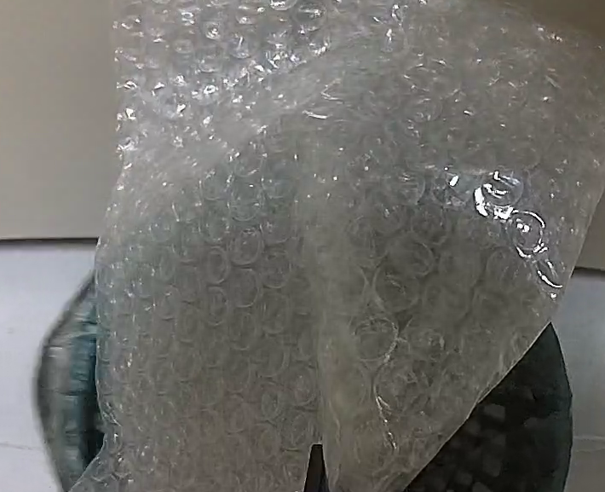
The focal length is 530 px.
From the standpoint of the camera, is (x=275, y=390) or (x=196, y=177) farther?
(x=196, y=177)

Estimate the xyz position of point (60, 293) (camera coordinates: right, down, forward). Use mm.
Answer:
(-245, 40, 492)

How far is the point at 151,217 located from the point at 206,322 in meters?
0.038

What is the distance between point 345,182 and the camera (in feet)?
0.457

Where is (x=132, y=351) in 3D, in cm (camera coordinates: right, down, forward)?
(-4.8, 2.8, 14.0)

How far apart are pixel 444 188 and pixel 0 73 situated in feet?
0.639

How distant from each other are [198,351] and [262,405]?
0.89 inches

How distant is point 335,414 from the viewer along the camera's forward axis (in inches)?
4.64

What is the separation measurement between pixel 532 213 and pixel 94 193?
0.281m

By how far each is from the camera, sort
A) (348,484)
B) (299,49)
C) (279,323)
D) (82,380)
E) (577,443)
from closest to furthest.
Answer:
(348,484)
(279,323)
(299,49)
(82,380)
(577,443)

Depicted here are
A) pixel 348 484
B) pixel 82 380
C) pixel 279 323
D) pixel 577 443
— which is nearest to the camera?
pixel 348 484

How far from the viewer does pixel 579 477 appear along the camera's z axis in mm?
494

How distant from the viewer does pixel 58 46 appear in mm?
188

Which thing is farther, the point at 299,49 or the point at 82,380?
the point at 82,380

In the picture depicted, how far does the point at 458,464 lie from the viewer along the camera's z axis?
12.94 inches

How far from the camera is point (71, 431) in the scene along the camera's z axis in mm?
227

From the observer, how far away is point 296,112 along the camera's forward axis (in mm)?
150

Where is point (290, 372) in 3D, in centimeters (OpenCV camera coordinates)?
(-0.3, 3.1, 12.7)

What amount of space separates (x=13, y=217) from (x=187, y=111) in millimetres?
264

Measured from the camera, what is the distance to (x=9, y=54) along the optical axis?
7.39 inches

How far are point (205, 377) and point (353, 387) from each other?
39 millimetres

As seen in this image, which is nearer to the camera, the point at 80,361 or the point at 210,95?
the point at 210,95

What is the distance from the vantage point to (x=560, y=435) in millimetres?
255
